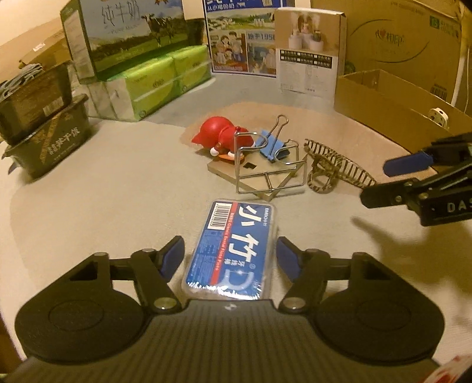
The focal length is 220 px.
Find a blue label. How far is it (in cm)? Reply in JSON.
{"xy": [228, 261], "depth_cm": 13.8}
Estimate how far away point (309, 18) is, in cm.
29.6
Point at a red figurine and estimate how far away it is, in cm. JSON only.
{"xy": [215, 136], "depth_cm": 24.7}
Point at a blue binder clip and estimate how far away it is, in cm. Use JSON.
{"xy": [274, 144], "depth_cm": 24.5}
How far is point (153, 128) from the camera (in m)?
0.351
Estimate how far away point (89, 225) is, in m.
0.210
